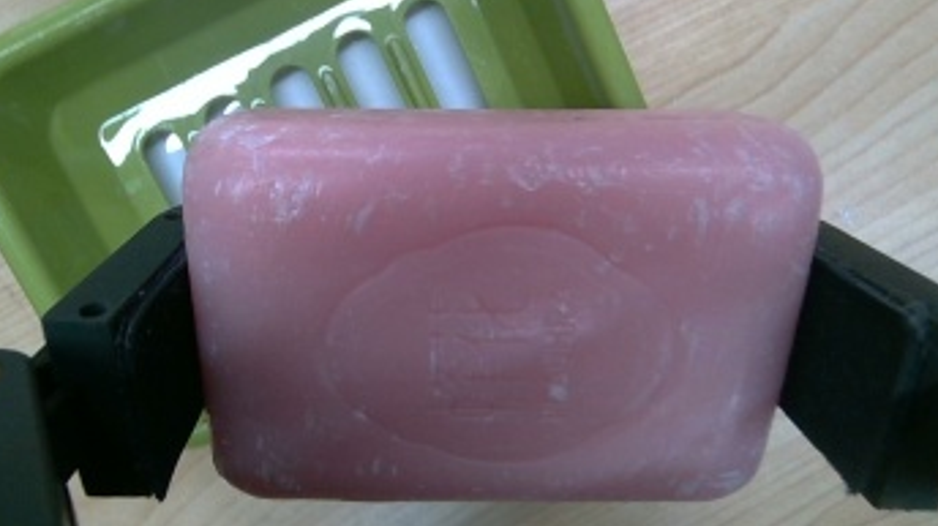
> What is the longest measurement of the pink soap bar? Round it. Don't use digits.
seven centimetres
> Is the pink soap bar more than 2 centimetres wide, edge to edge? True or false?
true
